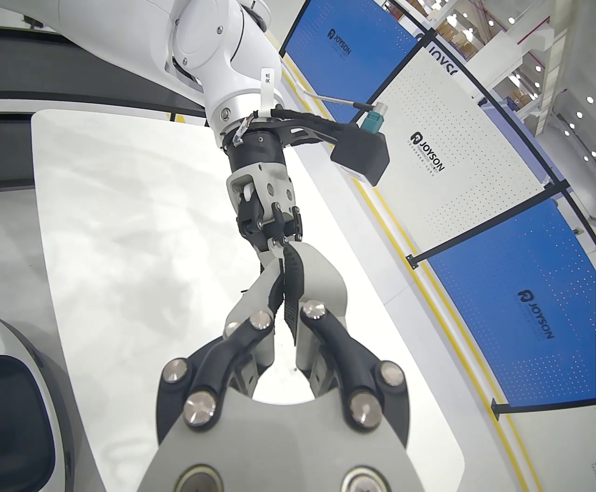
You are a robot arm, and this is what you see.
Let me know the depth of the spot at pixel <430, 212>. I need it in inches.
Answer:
67.7 inches
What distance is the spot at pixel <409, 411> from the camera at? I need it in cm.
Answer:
6.1 centimetres
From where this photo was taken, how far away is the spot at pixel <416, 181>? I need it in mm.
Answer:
1752 millimetres
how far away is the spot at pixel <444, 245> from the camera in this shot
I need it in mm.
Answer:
1695 millimetres
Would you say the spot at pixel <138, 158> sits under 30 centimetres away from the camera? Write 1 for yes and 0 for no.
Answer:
0
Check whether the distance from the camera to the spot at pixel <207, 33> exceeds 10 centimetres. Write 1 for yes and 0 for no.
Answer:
1
